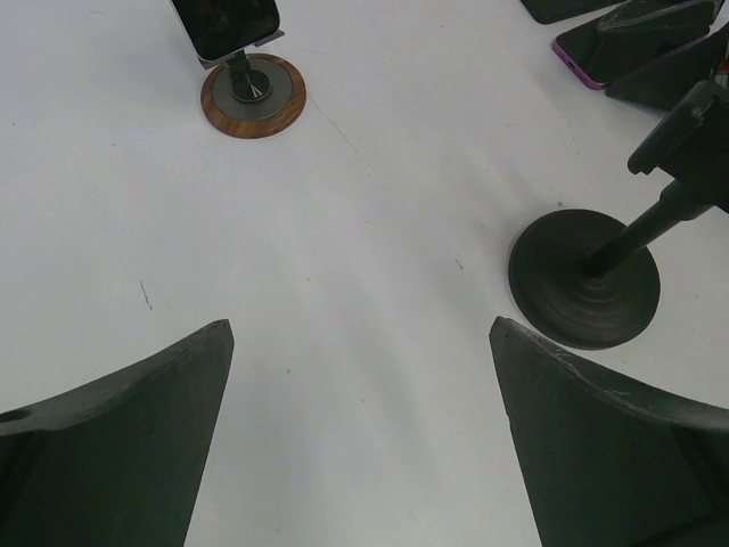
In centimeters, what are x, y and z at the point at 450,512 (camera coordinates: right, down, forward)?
(5.3, 15.0, 28.3)

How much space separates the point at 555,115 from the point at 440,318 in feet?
0.73

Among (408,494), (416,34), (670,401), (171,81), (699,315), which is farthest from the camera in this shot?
(416,34)

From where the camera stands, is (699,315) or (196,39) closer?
(196,39)

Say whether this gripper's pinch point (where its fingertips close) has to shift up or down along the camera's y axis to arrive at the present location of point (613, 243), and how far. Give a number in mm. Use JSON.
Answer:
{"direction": "up", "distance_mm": 40}

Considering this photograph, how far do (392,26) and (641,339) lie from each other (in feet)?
1.18

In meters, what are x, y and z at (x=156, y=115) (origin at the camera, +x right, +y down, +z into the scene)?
(-0.186, -0.142, 0.387)

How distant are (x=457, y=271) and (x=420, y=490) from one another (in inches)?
6.17

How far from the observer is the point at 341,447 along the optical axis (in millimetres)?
294

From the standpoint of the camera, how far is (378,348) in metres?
0.32

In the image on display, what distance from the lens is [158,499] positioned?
0.10 metres

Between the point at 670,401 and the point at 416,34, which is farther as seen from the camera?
the point at 416,34

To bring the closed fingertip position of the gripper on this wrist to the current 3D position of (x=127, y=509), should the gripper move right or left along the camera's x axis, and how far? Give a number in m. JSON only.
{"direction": "left", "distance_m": 0.046}

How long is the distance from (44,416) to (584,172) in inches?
15.88

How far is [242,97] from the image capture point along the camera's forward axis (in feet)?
1.25

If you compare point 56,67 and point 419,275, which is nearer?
point 419,275

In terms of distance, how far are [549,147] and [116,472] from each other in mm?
397

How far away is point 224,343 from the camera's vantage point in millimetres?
147

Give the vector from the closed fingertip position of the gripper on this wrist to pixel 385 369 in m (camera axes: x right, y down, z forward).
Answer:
(0.014, 0.047, 0.165)

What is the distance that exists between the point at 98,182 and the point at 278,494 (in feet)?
0.93

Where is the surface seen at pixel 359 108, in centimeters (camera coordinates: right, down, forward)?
(-0.8, -15.0, 39.7)

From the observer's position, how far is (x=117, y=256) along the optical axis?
0.34m

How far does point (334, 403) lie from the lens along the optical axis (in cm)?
30.4

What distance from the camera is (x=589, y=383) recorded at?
0.304 ft

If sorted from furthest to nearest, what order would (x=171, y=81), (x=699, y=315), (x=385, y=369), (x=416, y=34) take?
1. (x=416, y=34)
2. (x=171, y=81)
3. (x=699, y=315)
4. (x=385, y=369)

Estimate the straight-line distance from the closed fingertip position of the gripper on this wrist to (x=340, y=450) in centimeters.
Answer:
17.5

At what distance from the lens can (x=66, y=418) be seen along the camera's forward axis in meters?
0.08
